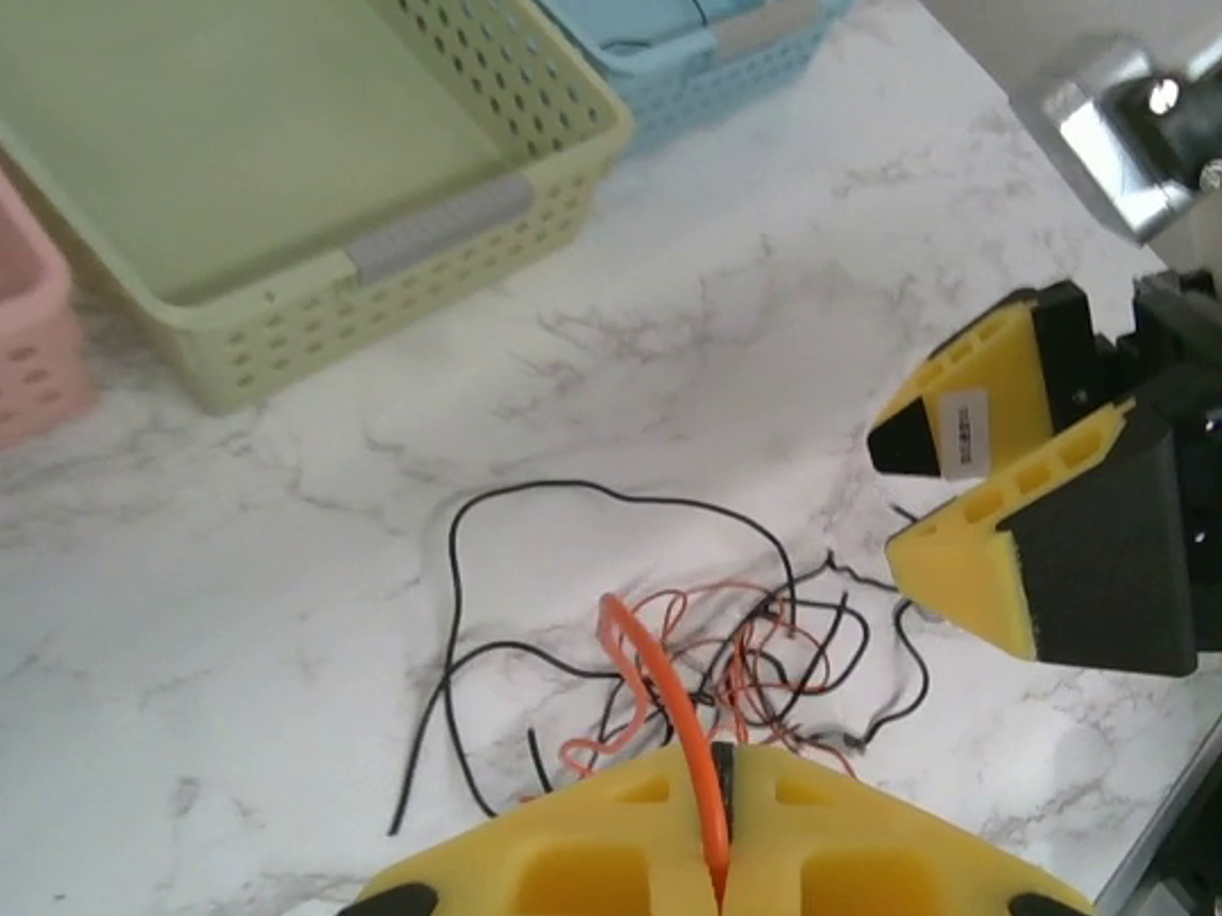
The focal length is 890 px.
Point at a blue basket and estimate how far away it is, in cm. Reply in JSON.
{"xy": [676, 69], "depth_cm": 42.0}
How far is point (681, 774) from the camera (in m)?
0.083
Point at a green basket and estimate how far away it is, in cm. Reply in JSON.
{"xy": [298, 162], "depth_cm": 41.0}
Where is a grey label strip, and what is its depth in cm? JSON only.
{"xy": [384, 252], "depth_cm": 31.5}
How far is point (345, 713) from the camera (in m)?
0.329
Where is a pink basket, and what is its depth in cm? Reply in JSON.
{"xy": [41, 377], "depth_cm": 30.3}
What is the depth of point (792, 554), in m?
0.419
